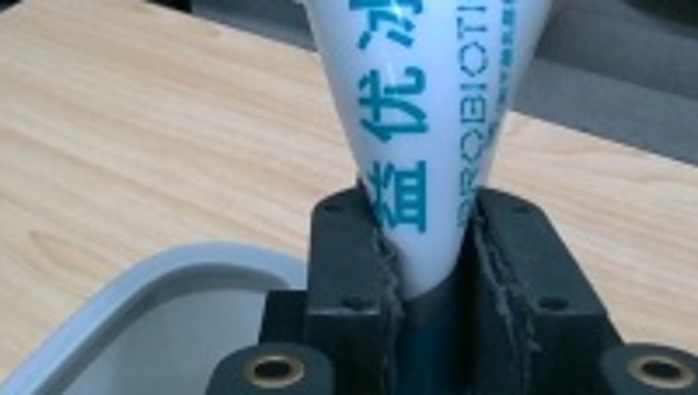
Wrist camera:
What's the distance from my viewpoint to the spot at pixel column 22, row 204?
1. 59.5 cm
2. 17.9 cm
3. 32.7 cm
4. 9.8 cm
3. 32.7 cm
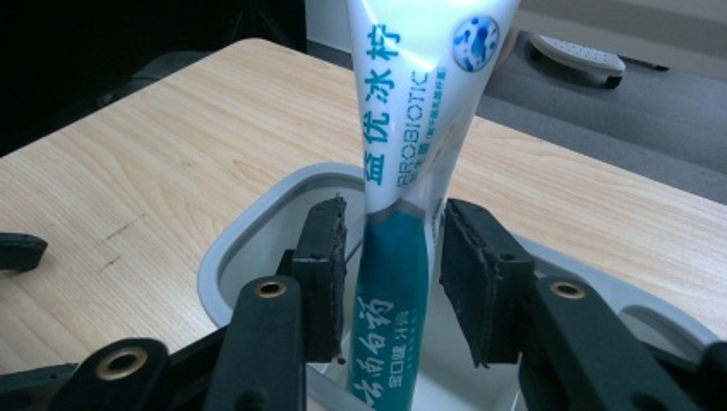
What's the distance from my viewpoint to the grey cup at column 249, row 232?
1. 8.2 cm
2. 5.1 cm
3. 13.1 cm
3. 13.1 cm
